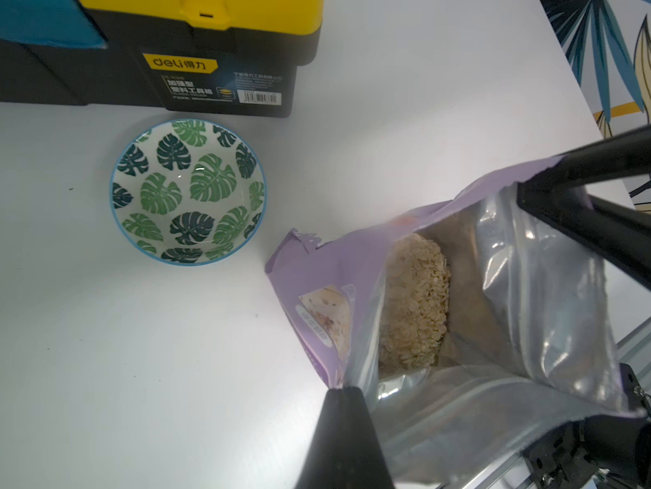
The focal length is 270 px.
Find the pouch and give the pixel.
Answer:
(332,275)

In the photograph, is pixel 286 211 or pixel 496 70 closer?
pixel 286 211

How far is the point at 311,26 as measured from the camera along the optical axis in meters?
0.191

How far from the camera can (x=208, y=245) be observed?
274mm

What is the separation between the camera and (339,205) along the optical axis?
321 millimetres

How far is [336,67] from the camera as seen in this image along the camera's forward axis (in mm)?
346

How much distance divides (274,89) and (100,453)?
344mm

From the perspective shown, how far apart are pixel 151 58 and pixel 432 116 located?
0.315 metres

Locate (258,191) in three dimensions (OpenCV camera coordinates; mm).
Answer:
(-62, -47, 263)

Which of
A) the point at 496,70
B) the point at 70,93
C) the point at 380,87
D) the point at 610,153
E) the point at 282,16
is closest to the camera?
the point at 610,153

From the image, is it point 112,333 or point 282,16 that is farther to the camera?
point 112,333

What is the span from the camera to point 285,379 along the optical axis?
11.20 inches

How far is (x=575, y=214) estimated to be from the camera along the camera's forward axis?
0.308 feet

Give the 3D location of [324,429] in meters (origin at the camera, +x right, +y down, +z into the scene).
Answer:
(0.000, 0.047, 0.074)

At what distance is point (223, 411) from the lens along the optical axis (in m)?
0.271

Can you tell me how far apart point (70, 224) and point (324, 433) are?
1.044 feet

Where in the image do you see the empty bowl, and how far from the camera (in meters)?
(187, 190), 0.286 meters

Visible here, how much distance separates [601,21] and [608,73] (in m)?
0.074

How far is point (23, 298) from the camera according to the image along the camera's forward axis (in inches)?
10.16
